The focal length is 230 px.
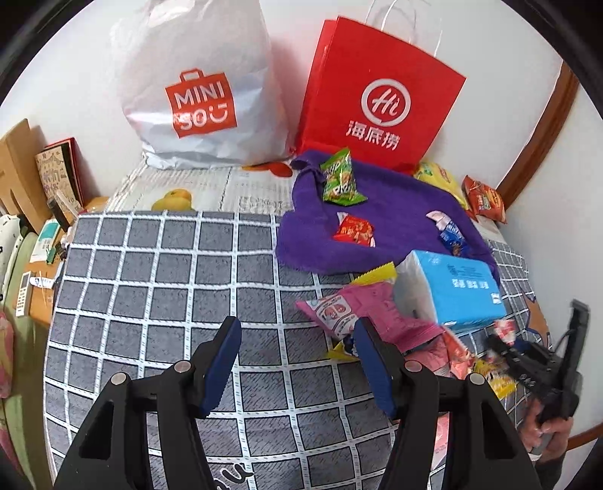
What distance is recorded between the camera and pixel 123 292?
180 mm

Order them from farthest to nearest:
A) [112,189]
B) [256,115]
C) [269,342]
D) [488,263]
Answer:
[112,189] > [488,263] > [256,115] > [269,342]

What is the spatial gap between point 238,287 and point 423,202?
0.378m

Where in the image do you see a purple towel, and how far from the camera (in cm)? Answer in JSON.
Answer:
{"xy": [377, 211], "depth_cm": 34.0}

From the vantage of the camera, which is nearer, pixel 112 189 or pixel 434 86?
pixel 434 86

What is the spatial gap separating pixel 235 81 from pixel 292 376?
1.072 ft

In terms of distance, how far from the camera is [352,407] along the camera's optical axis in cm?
17.0

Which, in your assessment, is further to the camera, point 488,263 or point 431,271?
point 488,263

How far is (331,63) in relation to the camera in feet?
0.766

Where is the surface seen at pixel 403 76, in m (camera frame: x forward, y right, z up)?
(0.237, 0.159, 0.279)

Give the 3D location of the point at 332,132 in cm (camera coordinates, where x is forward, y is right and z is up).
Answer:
(33.2, 5.6, 21.0)

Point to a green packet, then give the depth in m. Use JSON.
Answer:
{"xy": [339, 181], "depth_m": 0.306}

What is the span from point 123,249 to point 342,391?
0.261 meters

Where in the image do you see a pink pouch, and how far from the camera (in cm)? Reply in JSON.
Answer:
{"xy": [351, 313], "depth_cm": 17.0}

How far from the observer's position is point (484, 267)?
0.240m

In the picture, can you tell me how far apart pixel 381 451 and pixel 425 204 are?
1.360 ft

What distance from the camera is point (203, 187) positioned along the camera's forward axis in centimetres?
29.3

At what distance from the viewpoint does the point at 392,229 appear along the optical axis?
0.322 metres

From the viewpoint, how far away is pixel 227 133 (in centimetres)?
27.5

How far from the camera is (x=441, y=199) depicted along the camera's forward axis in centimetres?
39.8

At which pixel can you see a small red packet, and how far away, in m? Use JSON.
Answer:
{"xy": [354, 234], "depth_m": 0.258}
